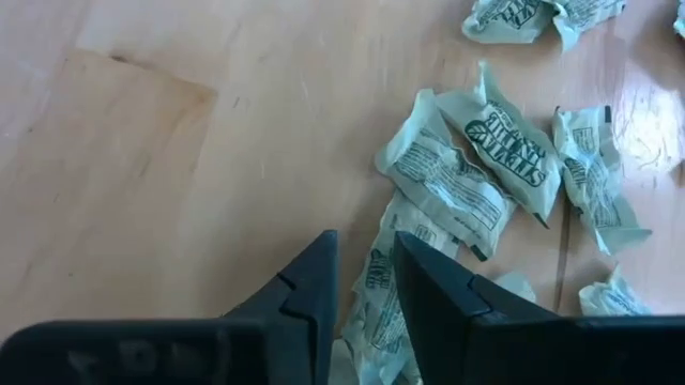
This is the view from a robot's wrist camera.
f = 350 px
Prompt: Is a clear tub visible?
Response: no

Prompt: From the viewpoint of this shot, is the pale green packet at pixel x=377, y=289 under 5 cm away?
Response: no

